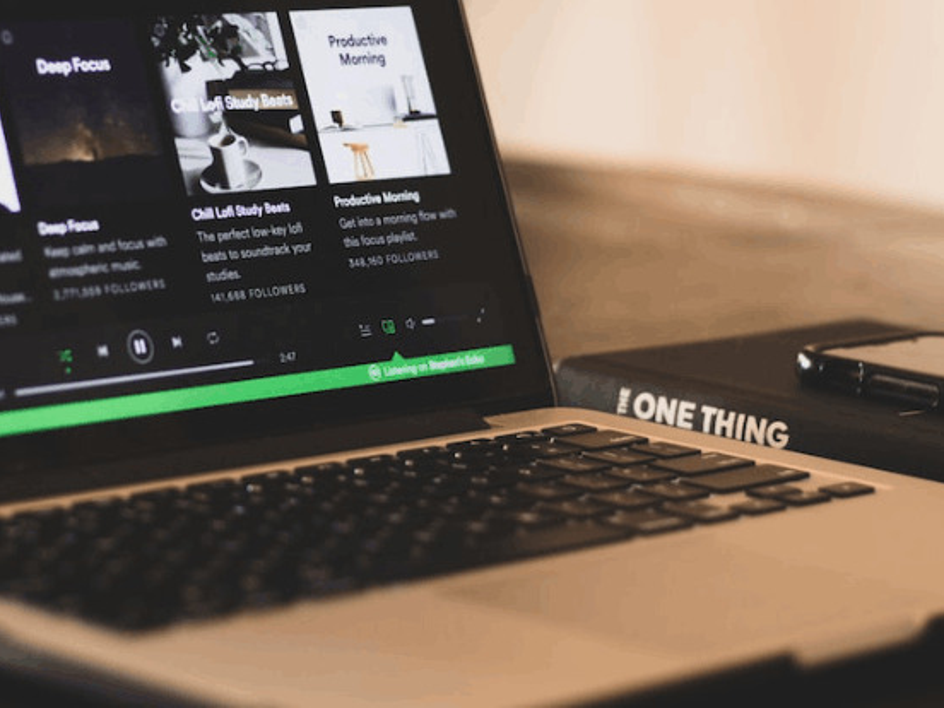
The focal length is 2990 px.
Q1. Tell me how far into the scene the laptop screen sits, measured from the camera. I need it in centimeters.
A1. 82.0

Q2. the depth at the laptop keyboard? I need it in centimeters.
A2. 73.0

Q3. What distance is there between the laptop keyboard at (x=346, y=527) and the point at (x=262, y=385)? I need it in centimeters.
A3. 11.2

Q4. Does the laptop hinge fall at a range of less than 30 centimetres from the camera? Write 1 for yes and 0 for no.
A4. 0

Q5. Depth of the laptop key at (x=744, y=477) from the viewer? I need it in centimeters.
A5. 79.6

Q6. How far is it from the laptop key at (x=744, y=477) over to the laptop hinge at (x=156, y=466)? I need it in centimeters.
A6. 15.7

